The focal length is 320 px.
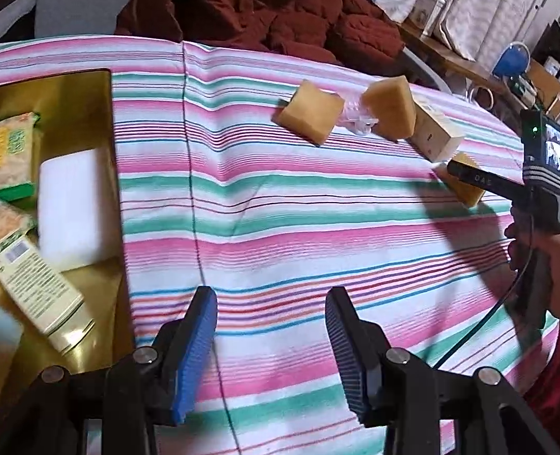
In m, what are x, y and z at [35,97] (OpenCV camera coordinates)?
(-0.237, -0.122, 0.222)

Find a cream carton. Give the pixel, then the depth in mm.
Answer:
[436,132], 388 mm

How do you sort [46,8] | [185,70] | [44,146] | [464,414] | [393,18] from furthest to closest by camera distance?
[393,18]
[46,8]
[185,70]
[44,146]
[464,414]

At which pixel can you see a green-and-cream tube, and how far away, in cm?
(39, 288), 12.8 cm

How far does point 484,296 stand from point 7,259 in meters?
0.388

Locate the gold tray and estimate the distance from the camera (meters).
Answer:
(98, 85), 0.244 meters

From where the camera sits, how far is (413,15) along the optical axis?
108.6 cm

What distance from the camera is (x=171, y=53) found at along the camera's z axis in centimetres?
38.1

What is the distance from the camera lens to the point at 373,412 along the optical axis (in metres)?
0.068

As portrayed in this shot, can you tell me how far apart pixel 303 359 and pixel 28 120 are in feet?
1.021

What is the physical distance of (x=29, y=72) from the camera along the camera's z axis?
28.7 centimetres

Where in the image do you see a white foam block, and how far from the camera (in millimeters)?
[78, 205], 183 millimeters

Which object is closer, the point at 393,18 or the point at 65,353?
the point at 65,353

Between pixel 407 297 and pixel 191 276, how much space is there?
6.60 inches

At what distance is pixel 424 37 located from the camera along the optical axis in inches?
41.59

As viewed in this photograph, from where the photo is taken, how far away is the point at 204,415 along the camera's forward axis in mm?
150

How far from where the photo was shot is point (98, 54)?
342 millimetres

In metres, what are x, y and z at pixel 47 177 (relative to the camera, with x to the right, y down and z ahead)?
(-0.171, -0.034, 0.188)

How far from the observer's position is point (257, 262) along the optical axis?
0.225m

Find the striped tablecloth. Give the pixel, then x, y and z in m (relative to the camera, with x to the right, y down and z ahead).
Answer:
(278,221), at (-0.001, -0.005, 0.252)

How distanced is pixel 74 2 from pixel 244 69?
73.6 cm

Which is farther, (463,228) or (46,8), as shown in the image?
(46,8)
